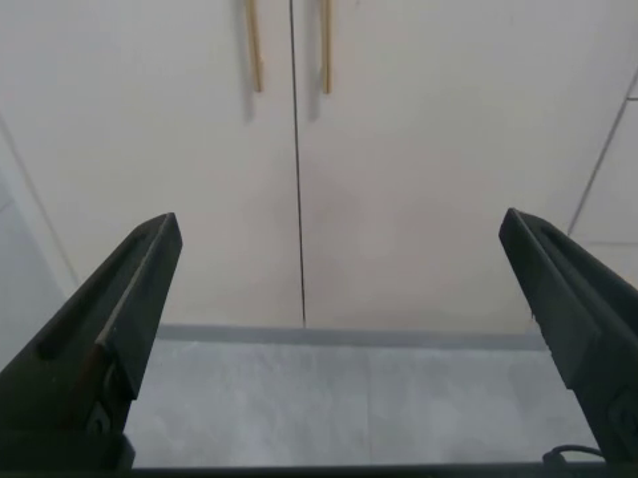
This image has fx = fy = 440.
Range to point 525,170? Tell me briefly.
The depth of point 525,170 is 23.3 inches.
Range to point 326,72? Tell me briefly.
The depth of point 326,72 is 19.4 inches.
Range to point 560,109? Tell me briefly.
The depth of point 560,109 is 21.1 inches.
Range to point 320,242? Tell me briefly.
The depth of point 320,242 is 27.1 inches.
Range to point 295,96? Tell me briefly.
The depth of point 295,96 is 21.2 inches.
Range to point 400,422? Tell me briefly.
The depth of point 400,422 is 31.2 inches.
